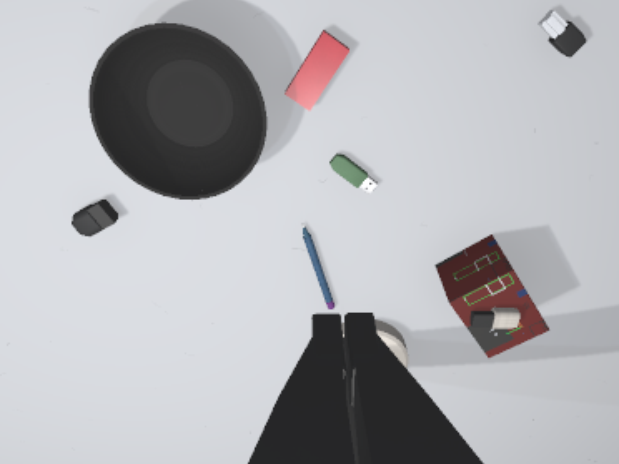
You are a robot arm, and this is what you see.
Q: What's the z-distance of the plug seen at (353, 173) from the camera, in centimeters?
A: 41.7 cm or so.
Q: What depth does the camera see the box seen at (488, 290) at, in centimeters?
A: It's 41.0 cm away.
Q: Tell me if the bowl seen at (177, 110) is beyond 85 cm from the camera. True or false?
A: False
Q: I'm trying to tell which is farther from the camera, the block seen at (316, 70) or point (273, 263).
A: Point (273, 263).
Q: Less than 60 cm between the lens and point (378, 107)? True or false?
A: True
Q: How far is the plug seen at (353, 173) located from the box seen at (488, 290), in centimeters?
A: Around 14.7 cm, point to point.
